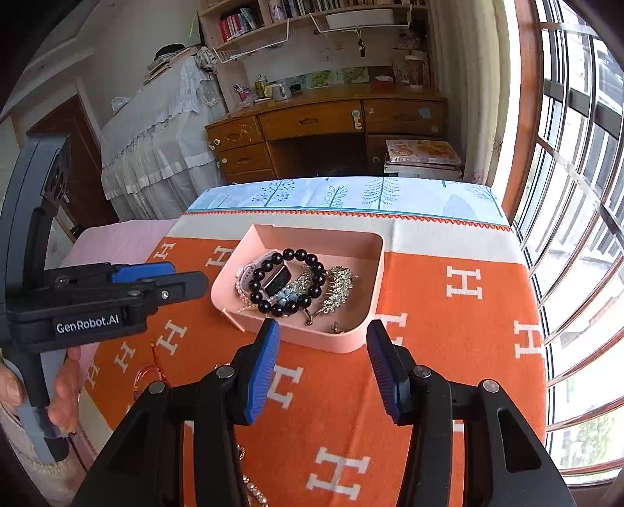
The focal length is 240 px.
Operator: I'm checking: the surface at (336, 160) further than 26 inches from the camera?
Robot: yes
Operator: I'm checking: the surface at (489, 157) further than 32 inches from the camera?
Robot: no
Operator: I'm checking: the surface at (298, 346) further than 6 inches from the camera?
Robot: yes
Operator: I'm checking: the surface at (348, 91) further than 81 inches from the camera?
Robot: no
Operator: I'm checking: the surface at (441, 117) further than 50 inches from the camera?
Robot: no
